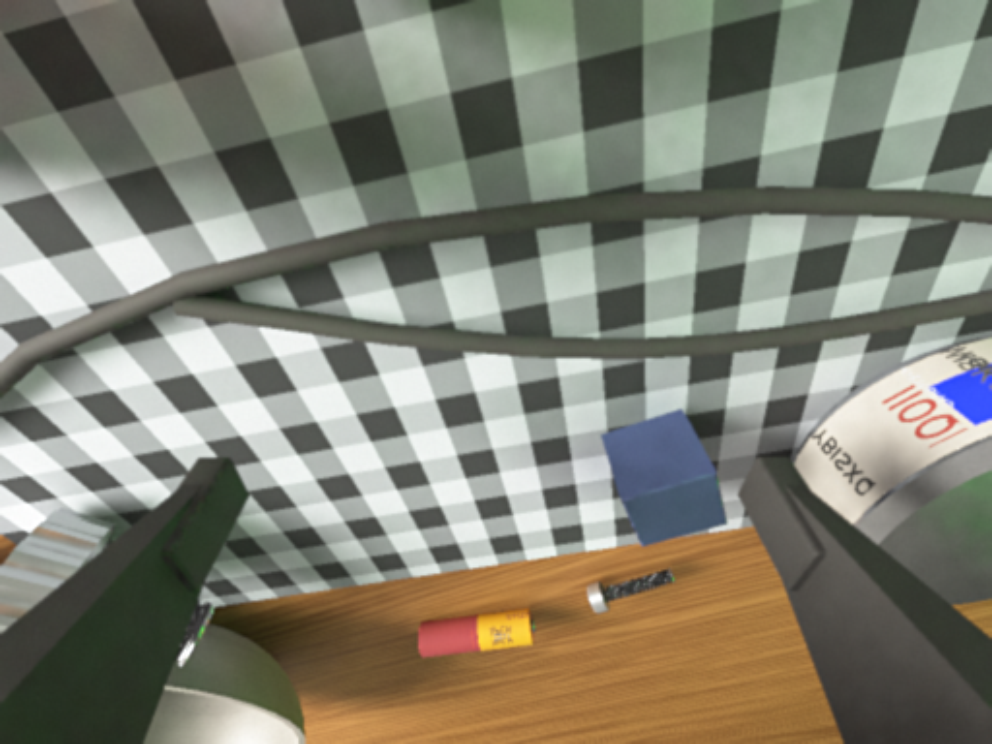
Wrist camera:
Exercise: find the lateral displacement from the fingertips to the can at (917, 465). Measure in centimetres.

10cm right

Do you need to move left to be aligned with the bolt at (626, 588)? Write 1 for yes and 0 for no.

0

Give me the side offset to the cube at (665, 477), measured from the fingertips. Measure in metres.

0.04m right

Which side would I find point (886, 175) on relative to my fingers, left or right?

right

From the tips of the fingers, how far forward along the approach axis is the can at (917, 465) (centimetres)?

about 1cm

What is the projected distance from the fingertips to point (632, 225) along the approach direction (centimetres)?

about 4cm

